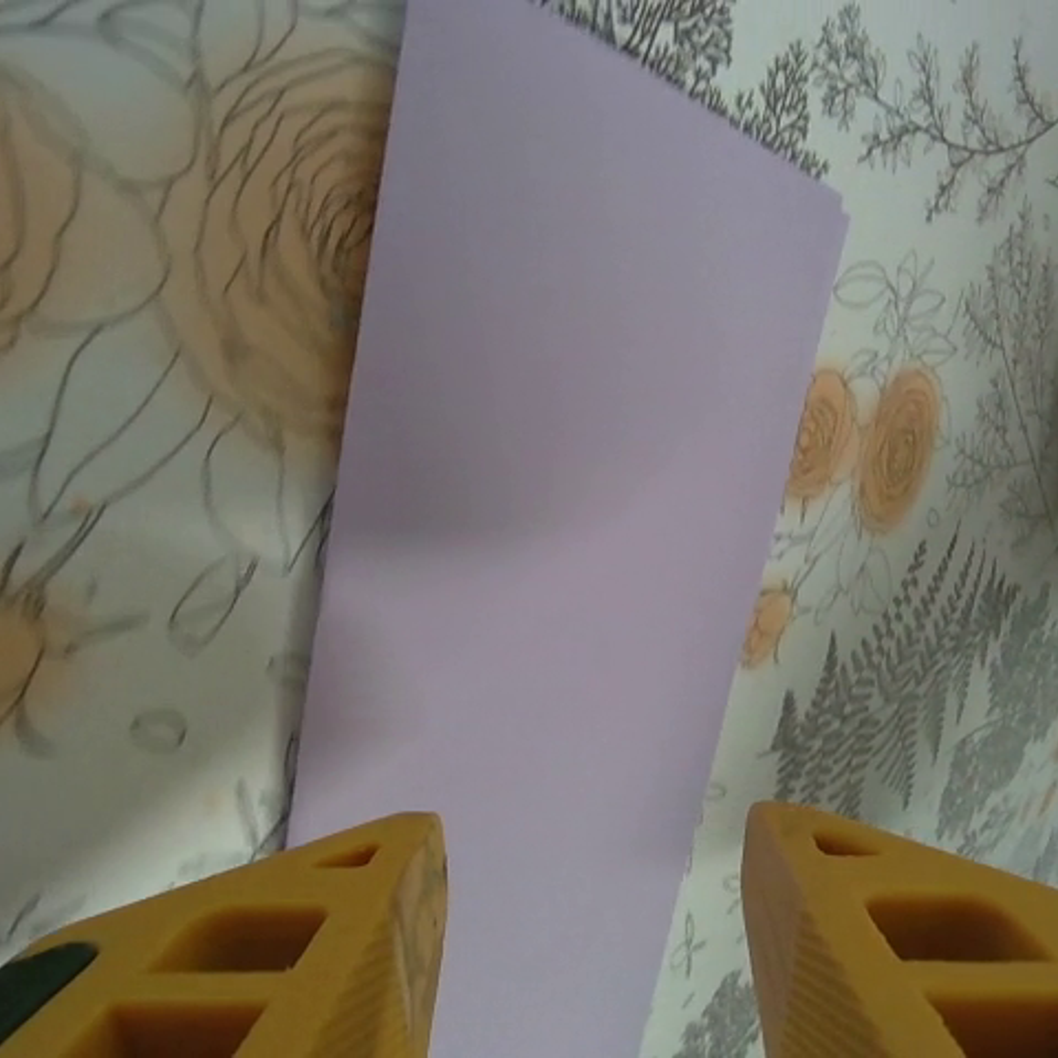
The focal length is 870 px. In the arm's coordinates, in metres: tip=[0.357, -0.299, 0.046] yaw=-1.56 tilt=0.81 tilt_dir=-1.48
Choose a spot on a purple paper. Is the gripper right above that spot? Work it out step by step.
Purple paper: pixel (602, 274)
Spot straight below the gripper: (408, 726)
Error right in the image ≈ 0.038 m
Error up in the image ≈ 0.055 m
Image right, in the arm's axes = (cos(yaw), sin(yaw)) = (cos(-1.56), sin(-1.56)) = (0.011, -1.000)
Image up, in the arm's axes = (-sin(yaw), cos(yaw)) = (1.000, 0.011)
Move = error right × image right + error up × image up = 0.038 × (0.011, -1.000) + 0.055 × (1.000, 0.011) = (0.055, -0.037) m
Goal = tip + move = (0.357, -0.299) + (0.055, -0.037) = (0.412, -0.336) m
Length of the move = √(0.055² + (-0.037)²) = 0.066 m
Lined up (within 0.02 m)? 0.066 ≥ 0.02, so no
